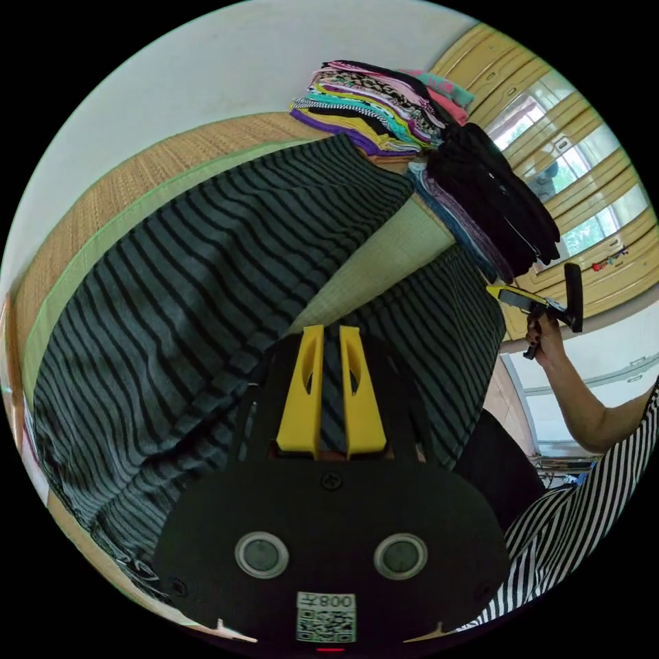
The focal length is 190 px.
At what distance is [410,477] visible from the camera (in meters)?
0.05

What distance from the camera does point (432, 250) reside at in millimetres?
383

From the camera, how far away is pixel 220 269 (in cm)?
20.8

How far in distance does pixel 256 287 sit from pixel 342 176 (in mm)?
328

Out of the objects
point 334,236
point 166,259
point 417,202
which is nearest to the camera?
point 166,259

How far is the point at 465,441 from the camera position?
0.820ft

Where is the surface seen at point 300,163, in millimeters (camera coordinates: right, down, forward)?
(-69, -361, 303)

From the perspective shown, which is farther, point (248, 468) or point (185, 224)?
point (185, 224)

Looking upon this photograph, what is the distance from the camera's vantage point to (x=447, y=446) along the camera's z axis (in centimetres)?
23.8

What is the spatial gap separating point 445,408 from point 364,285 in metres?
0.23

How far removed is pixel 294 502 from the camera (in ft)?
0.14

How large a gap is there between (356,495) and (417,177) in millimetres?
635

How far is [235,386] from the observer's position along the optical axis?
18.2 cm

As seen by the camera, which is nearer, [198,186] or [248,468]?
[248,468]

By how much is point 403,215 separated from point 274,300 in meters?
0.37

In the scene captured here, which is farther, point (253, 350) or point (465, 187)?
point (465, 187)

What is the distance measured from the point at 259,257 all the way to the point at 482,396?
1.455 feet

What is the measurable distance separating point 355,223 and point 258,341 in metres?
0.26

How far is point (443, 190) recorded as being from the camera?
376 millimetres

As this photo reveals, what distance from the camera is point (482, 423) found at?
284 mm

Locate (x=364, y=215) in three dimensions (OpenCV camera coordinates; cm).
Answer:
(5.8, -22.7, 32.0)

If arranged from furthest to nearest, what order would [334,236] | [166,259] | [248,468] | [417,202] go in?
[417,202]
[334,236]
[166,259]
[248,468]

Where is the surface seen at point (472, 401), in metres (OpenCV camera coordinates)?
(0.244, 0.115, 0.275)
